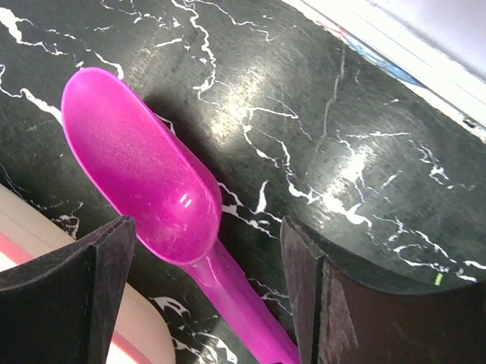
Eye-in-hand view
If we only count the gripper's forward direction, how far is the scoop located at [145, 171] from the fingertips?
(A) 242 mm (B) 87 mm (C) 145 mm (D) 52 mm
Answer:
(D) 52 mm
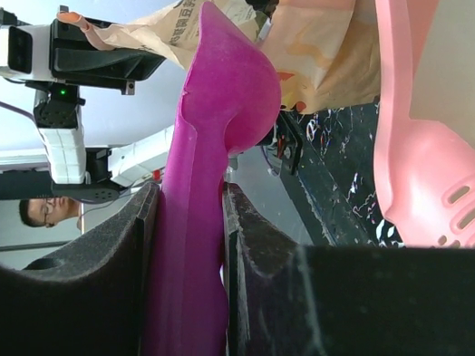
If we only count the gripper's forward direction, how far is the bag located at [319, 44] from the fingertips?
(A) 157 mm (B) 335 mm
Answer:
(A) 157 mm
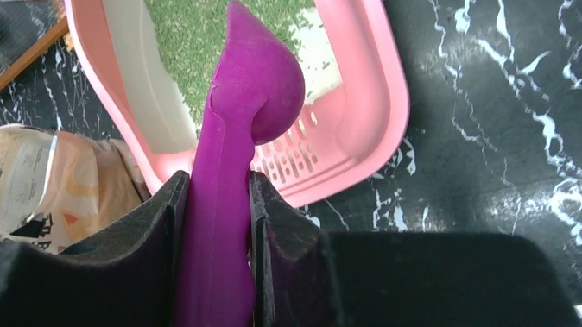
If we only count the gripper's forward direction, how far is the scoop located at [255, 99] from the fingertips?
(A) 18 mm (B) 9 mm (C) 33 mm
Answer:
(C) 33 mm
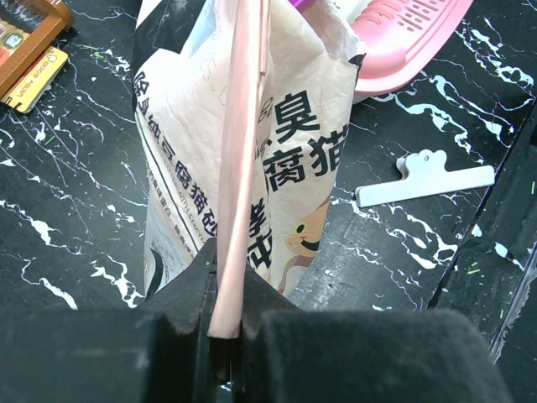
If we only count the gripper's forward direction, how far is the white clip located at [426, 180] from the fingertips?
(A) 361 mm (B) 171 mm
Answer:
(B) 171 mm
